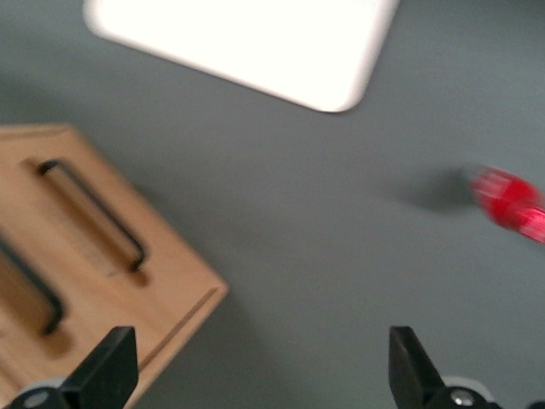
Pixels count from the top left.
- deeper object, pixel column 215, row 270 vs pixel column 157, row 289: pixel column 215, row 270
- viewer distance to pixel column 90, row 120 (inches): 24.7
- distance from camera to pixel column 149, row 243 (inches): 23.0
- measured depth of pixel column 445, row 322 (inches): 22.8
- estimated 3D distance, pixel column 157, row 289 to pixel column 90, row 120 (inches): 10.8
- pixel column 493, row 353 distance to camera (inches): 22.7
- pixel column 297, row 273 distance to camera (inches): 24.1
